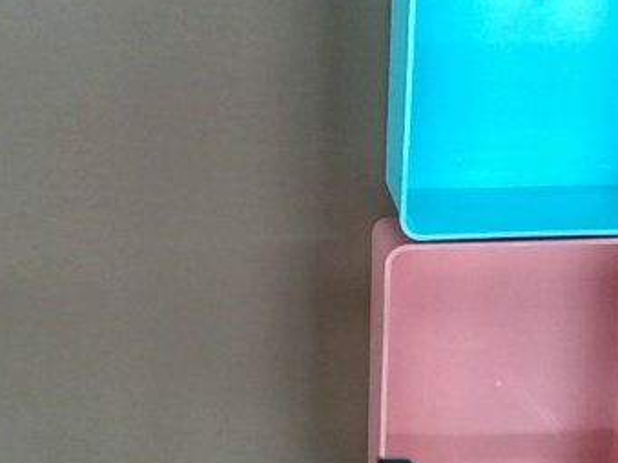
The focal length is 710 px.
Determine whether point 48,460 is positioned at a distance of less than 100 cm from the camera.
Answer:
yes
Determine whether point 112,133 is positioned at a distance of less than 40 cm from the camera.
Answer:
no
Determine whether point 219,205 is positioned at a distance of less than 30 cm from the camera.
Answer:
no
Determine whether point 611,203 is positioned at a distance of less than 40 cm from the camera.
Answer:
no
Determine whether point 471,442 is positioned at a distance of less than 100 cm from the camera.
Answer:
yes
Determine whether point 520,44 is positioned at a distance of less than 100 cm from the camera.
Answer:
yes
